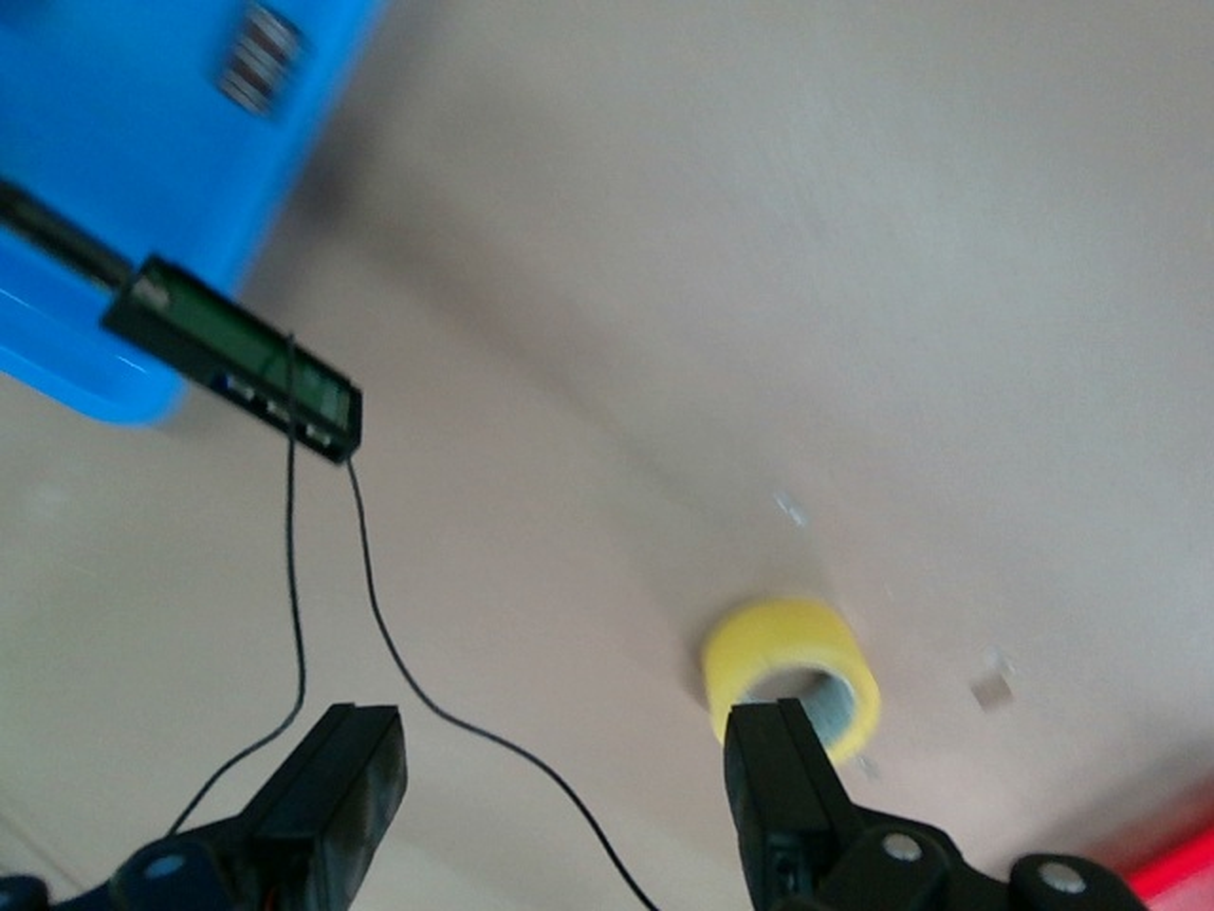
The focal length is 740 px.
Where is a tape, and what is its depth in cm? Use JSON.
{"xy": [778, 650], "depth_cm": 45.9}
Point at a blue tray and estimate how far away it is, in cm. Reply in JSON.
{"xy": [120, 131], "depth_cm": 36.5}
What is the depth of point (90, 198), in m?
0.378
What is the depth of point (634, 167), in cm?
37.7
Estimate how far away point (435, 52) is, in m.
0.352
